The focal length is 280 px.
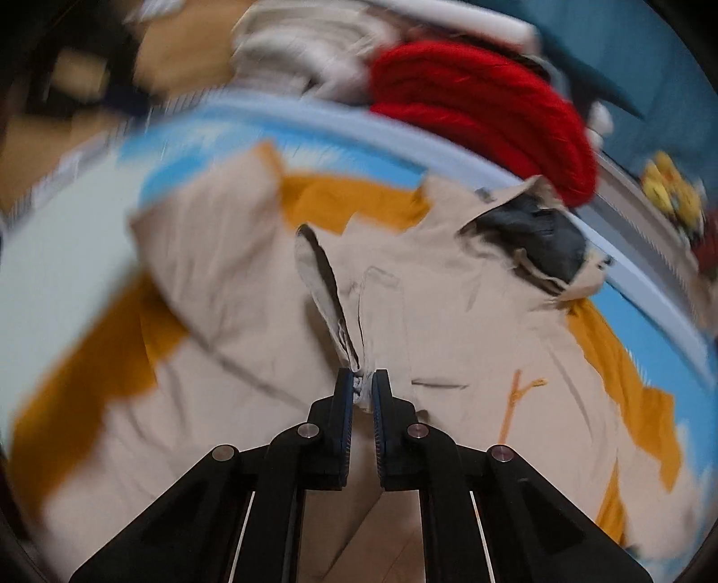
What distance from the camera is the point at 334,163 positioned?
39.6 centimetres

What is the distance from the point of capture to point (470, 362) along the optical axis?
213mm

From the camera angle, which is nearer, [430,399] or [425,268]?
[430,399]

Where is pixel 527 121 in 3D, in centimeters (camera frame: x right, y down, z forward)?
(32.4, -35.2, 37.2)

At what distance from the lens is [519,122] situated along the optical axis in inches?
15.21

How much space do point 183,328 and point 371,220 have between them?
0.708 feet

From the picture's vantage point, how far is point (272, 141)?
0.430m

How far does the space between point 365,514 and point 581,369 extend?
0.869ft

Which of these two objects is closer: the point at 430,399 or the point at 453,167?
the point at 430,399

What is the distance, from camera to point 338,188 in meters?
0.322

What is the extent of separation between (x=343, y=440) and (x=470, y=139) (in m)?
0.606

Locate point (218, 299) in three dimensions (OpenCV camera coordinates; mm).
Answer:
(-106, -3, 190)

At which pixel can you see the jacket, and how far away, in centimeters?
(472, 323), 23.5 centimeters

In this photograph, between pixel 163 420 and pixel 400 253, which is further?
pixel 400 253

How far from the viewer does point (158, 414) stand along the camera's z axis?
148mm

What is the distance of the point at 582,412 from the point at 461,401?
0.507 feet

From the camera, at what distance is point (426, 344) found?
0.708 ft

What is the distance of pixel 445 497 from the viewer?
51mm
